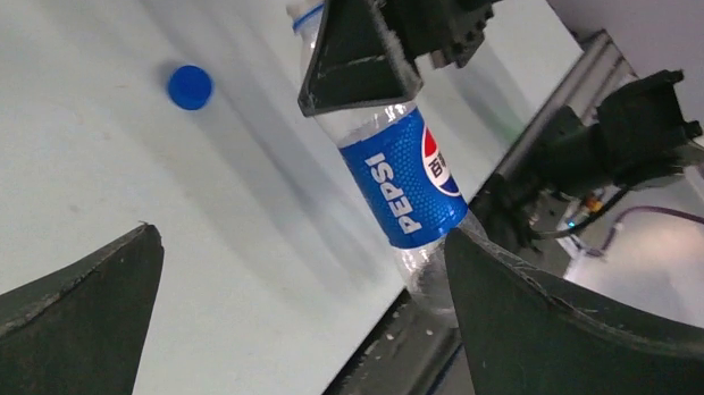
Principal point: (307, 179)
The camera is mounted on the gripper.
- How far is the blue label from the closed-fingertip point along each camera axis (x right, y down, z forward)? Report x, y, z in millimetres, measured from the fingertips.
= [54, -28, 135]
